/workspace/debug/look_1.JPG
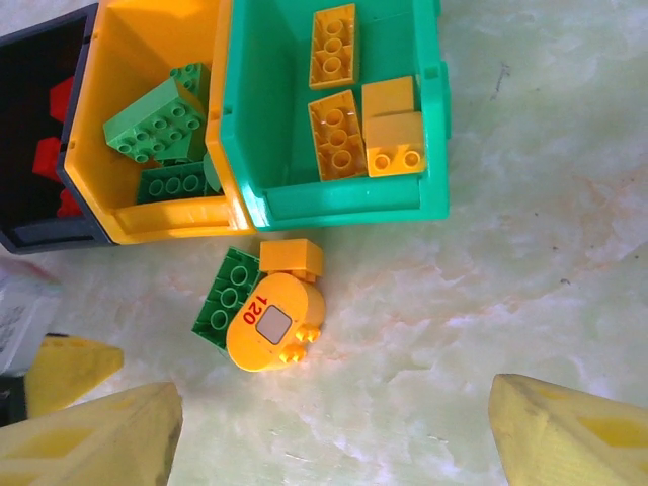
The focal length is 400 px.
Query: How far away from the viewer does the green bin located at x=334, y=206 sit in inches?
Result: 9.2 inches
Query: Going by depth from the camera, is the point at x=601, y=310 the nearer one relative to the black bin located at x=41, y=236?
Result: yes
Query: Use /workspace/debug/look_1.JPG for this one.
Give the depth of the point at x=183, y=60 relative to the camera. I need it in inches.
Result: 13.4 inches
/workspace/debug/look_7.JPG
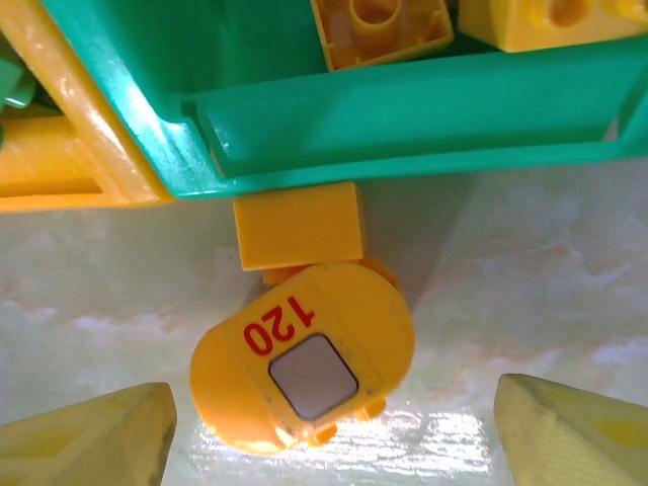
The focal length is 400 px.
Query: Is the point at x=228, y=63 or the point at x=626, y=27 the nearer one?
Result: the point at x=626, y=27
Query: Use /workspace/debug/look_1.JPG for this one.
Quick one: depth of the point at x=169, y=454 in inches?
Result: 3.5 inches
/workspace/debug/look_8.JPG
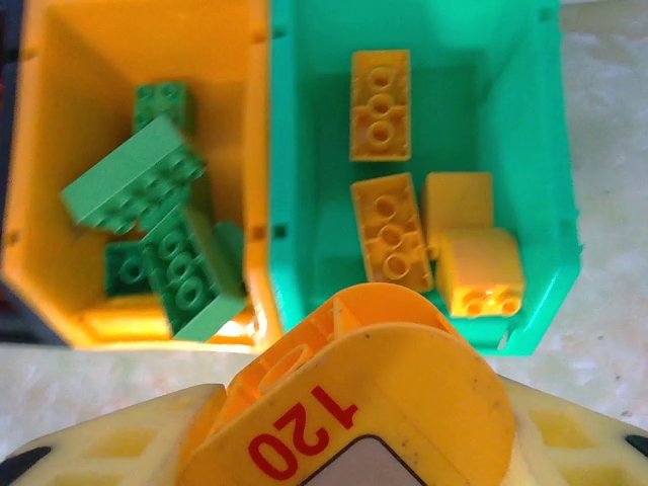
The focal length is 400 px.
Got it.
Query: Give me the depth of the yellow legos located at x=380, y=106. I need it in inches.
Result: 8.7 inches
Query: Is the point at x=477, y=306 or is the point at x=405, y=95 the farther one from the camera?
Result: the point at x=405, y=95
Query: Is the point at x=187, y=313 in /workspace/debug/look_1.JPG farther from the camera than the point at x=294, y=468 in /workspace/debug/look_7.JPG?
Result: yes
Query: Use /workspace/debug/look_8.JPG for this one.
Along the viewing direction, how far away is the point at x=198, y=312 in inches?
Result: 7.0 inches
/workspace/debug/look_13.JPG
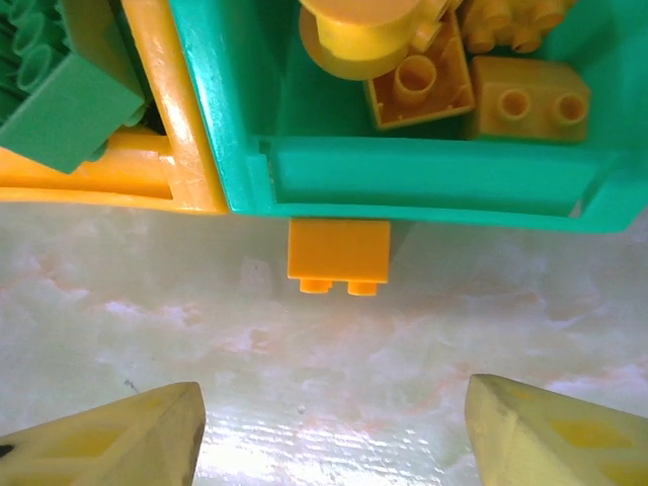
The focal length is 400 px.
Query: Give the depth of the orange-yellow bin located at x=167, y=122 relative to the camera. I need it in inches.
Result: 4.0 inches
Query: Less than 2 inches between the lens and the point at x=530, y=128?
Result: no
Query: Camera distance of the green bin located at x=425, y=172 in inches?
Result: 4.4 inches
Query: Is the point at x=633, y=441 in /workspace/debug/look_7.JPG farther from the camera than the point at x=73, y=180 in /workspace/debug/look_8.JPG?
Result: no
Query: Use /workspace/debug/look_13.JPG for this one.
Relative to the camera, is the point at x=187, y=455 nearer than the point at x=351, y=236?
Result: yes
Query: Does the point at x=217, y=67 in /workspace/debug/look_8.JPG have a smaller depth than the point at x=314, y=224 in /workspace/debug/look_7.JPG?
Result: no
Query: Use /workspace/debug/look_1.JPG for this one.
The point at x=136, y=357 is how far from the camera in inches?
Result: 11.9 inches
